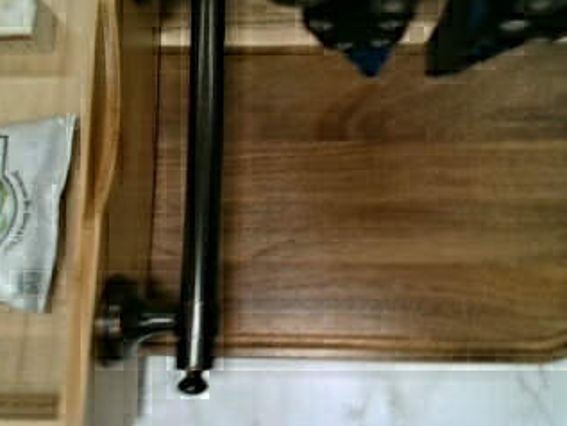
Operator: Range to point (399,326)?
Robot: The camera is separated from point (399,326) by 0.366 metres.
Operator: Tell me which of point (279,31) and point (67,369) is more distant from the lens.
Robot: Of point (279,31) and point (67,369), the one farther from the camera is point (279,31).
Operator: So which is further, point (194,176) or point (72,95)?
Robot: Looking at point (194,176) and point (72,95), the one further back is point (72,95).
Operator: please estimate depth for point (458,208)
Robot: Point (458,208) has a depth from the camera of 0.378 metres.
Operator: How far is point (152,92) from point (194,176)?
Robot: In the real scene, point (152,92) and point (194,176) are separated by 0.103 metres, point to point.
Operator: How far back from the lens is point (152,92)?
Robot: Point (152,92) sits 0.393 metres from the camera.
